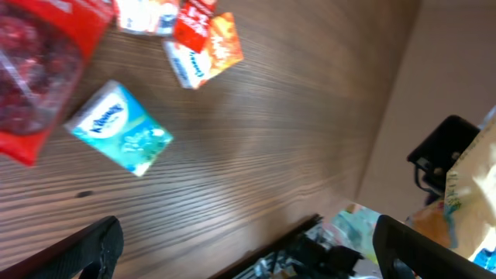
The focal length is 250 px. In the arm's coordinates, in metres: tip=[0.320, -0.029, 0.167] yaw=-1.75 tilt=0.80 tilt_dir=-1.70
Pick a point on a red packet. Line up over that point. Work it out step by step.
Red packet: at (32, 70)
Where the gripper would land: (104, 125)
Offset right in the picture ≈ -0.034 m
Offset up in the picture ≈ 0.048 m
Picture right, in the arm's axes = (cos(yaw), sin(yaw)) = (cos(-1.75), sin(-1.75)) = (-0.178, -0.984)
Picture up, in the arm's axes = (-sin(yaw), cos(yaw)) = (0.984, -0.178)
Move = offset right * picture right + offset up * picture up = -0.034 * (-0.178, -0.984) + 0.048 * (0.984, -0.178) = (0.053, 0.025) m
Target = tip + move = (0.320, -0.029) + (0.053, 0.025) = (0.373, -0.004) m
Length of the move = sqrt(0.053^2 + 0.025^2) = 0.059 m
Lined up already (within 0.02 m)? 0.059 >= 0.02, so no
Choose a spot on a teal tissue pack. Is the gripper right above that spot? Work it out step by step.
Teal tissue pack: at (120, 127)
Where the gripper would land: (104, 125)
Offset right in the picture ≈ 0.011 m
Offset up in the picture ≈ -0.004 m
Picture right, in the arm's axes = (cos(yaw), sin(yaw)) = (cos(-1.75), sin(-1.75)) = (-0.178, -0.984)
Picture up, in the arm's axes = (-sin(yaw), cos(yaw)) = (0.984, -0.178)
Move = offset right * picture right + offset up * picture up = 0.011 * (-0.178, -0.984) + (-0.004) * (0.984, -0.178) = (-0.006, -0.010) m
Target = tip + move = (0.320, -0.029) + (-0.006, -0.010) = (0.314, -0.039) m
Length of the move = sqrt((-0.006)^2 + (-0.010)^2) = 0.012 m
Lined up (within 0.02 m)? 0.012 < 0.02, so yes
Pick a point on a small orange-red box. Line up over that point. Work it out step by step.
Small orange-red box: at (206, 46)
Where the gripper would land: (104, 125)
Offset right in the picture ≈ 0.101 m
Offset up in the picture ≈ 0.053 m
Picture right, in the arm's axes = (cos(yaw), sin(yaw)) = (cos(-1.75), sin(-1.75)) = (-0.178, -0.984)
Picture up, in the arm's axes = (-sin(yaw), cos(yaw)) = (0.984, -0.178)
Move = offset right * picture right + offset up * picture up = 0.101 * (-0.178, -0.984) + 0.053 * (0.984, -0.178) = (0.034, -0.109) m
Target = tip + move = (0.320, -0.029) + (0.034, -0.109) = (0.354, -0.138) m
Length of the move = sqrt(0.034^2 + (-0.109)^2) = 0.114 m
Lined up already (within 0.02 m)? 0.114 >= 0.02, so no
